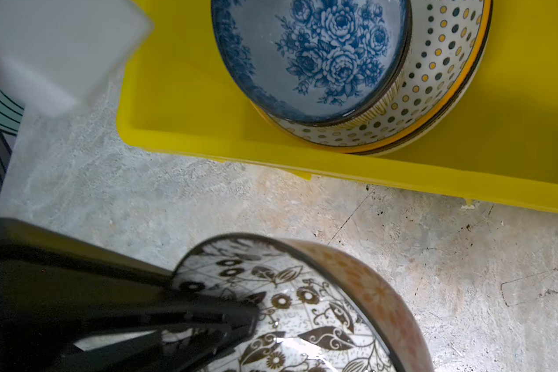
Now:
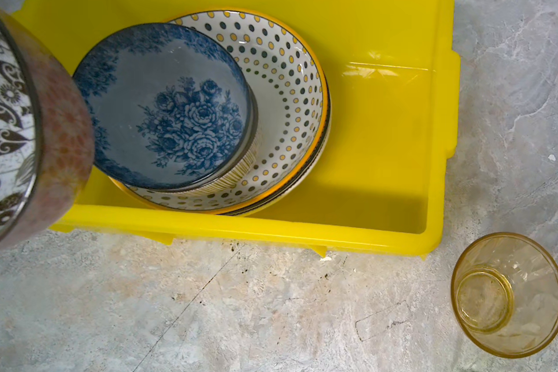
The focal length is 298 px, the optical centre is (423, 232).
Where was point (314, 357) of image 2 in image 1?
[454, 314]
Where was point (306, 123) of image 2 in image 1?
[455, 28]
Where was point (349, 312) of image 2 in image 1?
[494, 271]
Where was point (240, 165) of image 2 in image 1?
[391, 91]
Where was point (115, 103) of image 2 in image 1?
[255, 14]
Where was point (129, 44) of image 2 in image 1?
out of view
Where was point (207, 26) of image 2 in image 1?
out of view
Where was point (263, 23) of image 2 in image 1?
out of view
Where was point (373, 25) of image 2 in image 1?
out of view
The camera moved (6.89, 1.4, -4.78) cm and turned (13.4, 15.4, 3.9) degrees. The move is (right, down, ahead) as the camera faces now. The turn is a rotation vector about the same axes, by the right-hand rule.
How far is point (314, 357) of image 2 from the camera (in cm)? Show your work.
Same point in image 1: (454, 314)
Lens distortion: small, but non-square pixels can throw off triangulation
Depth by eye ≈ 28.0 cm
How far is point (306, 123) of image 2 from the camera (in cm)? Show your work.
Same point in image 1: (455, 28)
Lens distortion: small, but non-square pixels can throw off triangulation
Depth by eye ≈ 29.8 cm
